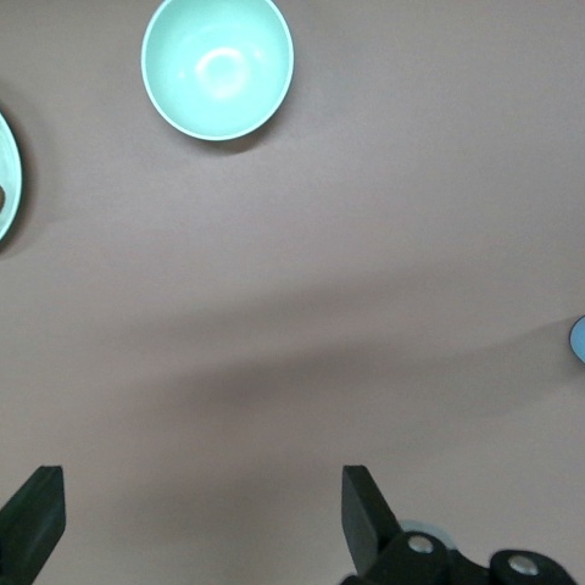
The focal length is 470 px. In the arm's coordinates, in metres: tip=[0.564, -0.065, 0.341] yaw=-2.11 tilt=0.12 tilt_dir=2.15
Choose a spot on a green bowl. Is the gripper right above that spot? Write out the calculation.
Green bowl: at (215, 55)
Going straight down, the gripper lands at: (242, 292)
Gap right in the picture: about -0.021 m
Gap up in the picture: about 0.232 m
Picture right, in the arm's axes = (cos(yaw), sin(yaw)) = (cos(-2.11), sin(-2.11)) = (-0.513, -0.858)
Picture up, in the arm's axes = (-sin(yaw), cos(yaw)) = (0.858, -0.513)
Move = gap right * picture right + gap up * picture up = -0.021 * (-0.513, -0.858) + 0.232 * (0.858, -0.513) = (0.210, -0.101) m
New position = tip + move = (0.564, -0.065) + (0.210, -0.101) = (0.774, -0.166) m
Length of the move = sqrt(0.210^2 + (-0.101)^2) = 0.233 m
Lined up (within 0.02 m)? 0.233 >= 0.02, so no
